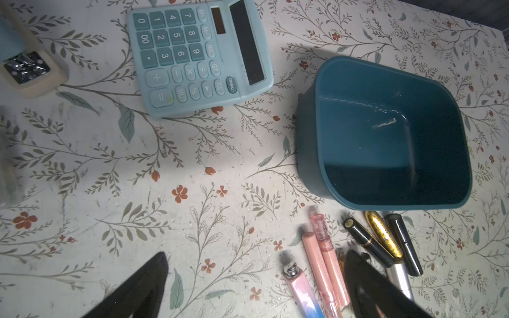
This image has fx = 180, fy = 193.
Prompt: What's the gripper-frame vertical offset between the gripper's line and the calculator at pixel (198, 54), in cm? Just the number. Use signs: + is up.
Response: 9.5

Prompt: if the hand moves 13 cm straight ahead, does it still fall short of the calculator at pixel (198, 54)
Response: Yes

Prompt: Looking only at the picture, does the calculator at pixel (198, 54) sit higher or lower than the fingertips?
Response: Higher

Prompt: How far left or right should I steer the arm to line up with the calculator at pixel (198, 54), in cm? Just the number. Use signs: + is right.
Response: -6.4

